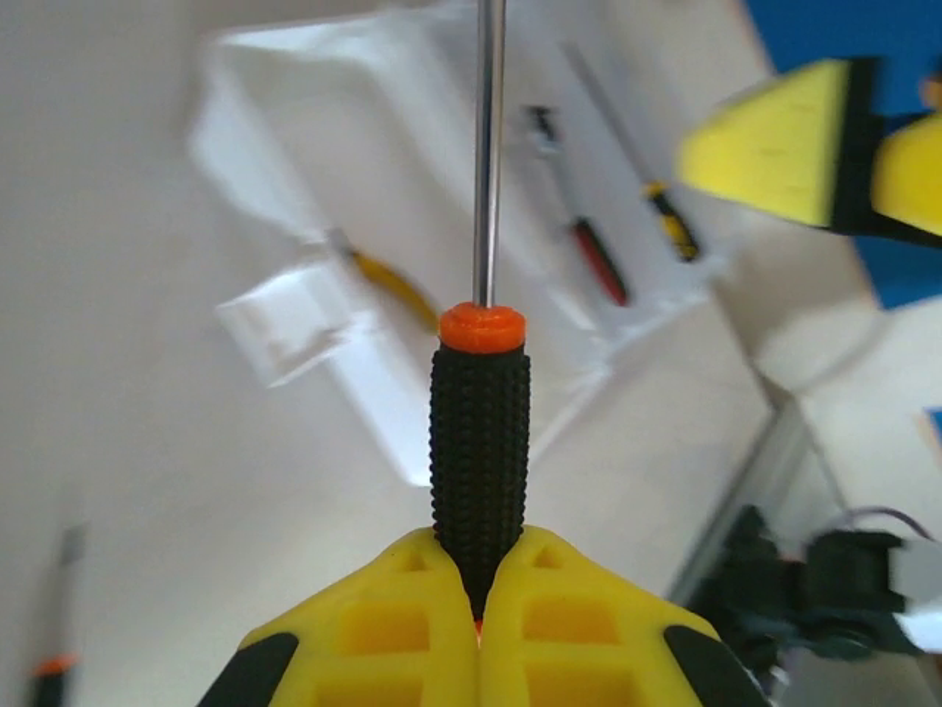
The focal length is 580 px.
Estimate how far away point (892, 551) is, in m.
0.418
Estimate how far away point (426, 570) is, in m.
0.079
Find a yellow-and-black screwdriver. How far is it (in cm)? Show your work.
Position in the image: (674, 227)
Endpoints: (574, 47), (695, 260)
Size in pixels = sqrt((695 - 574)^2 + (260 - 47)^2) = 245 px
Actual size: about 16.7 cm
Depth = focal length * actual size / size in pixels = 580 * 16.7 / 245 = 39.5 cm
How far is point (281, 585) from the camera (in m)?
0.293
